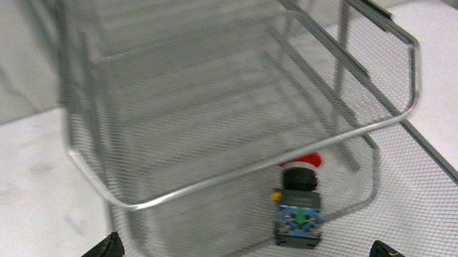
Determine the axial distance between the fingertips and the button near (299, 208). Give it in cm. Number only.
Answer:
14
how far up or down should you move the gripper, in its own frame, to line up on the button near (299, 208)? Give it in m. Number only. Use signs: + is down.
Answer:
0.09
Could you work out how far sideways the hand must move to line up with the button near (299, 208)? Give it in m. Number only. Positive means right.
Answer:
0.07
